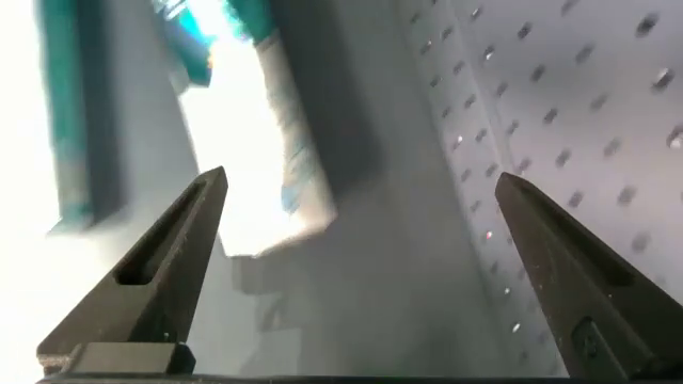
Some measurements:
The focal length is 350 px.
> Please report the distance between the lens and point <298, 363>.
Approx. 21.3 cm.
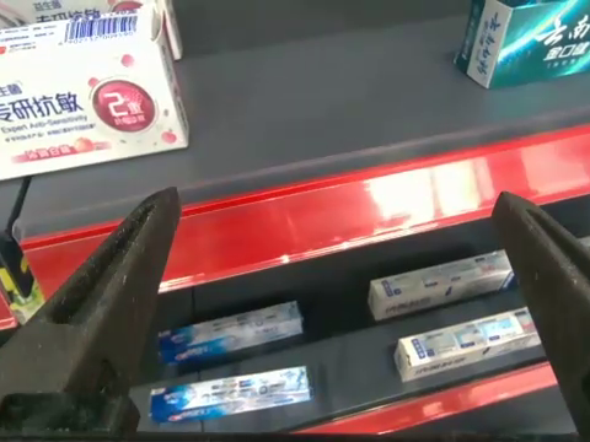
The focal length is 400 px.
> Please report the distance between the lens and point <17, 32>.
Approx. 18.8 cm.
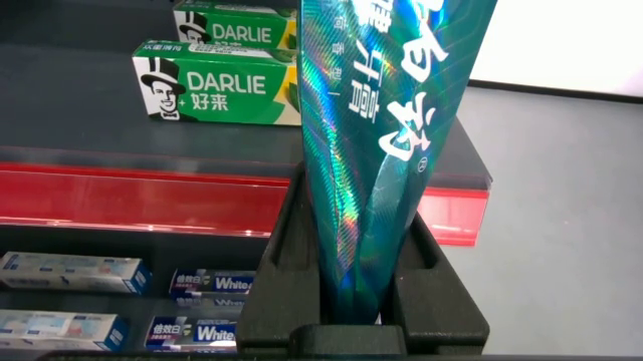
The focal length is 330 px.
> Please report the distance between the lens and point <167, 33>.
Approx. 33.5 cm.
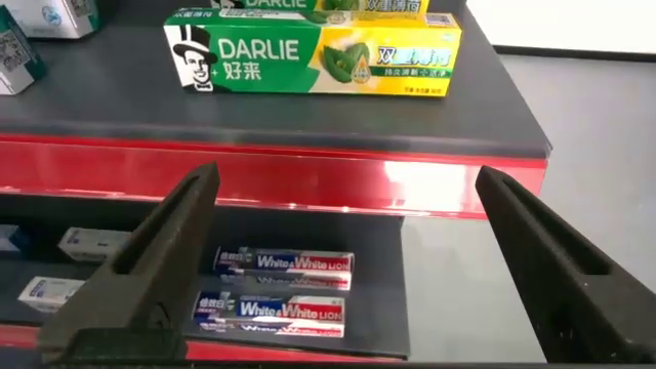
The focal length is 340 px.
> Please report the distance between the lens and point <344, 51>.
Approx. 21.0 cm.
